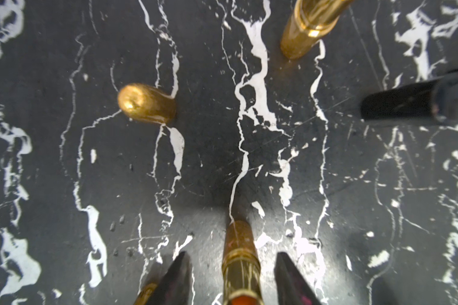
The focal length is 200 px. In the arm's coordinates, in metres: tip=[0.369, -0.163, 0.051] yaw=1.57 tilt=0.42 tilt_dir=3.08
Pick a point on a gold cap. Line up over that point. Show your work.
Gold cap: pixel (143, 101)
Where the gripper would land: (235, 263)
Error right in the picture ≈ -0.042 m
Error up in the picture ≈ 0.070 m
Picture right, in the arm's axes = (cos(yaw), sin(yaw)) = (cos(1.57), sin(1.57)) = (0.001, 1.000)
Picture up, in the arm's axes = (-sin(yaw), cos(yaw)) = (-1.000, 0.001)
Move = error right · picture right + error up · picture up = -0.042 · (0.001, 1.000) + 0.070 · (-1.000, 0.001) = (-0.070, -0.042) m
Target = tip + move = (0.369, -0.163) + (-0.070, -0.042) = (0.299, -0.205) m
Distance to move = √((-0.070)² + (-0.042)²) = 0.082 m
Lined up before moving (within 0.02 m)? 0.082 ≥ 0.02, so no
